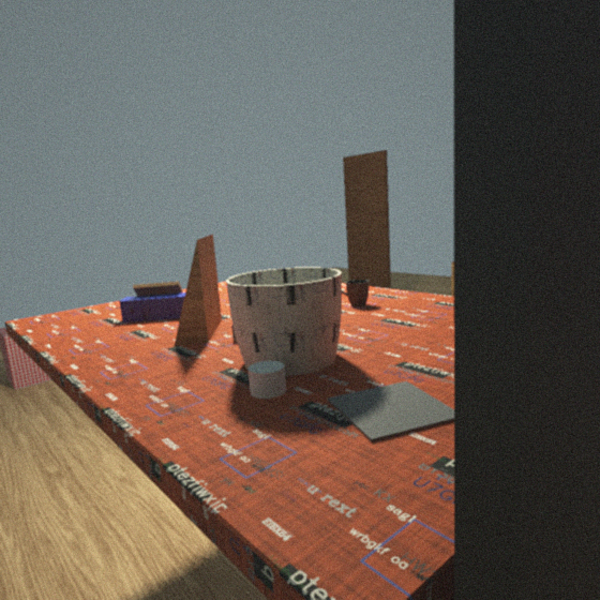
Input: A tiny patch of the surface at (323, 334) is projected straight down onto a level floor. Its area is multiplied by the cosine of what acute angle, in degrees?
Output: 82
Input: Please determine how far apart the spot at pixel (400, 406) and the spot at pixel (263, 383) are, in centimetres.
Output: 14
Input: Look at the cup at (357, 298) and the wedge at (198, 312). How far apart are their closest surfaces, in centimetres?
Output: 24
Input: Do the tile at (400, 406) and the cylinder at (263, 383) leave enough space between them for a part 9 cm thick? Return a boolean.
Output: false
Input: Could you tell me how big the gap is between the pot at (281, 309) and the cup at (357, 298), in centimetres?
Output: 23
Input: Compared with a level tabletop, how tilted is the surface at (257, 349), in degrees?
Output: 80
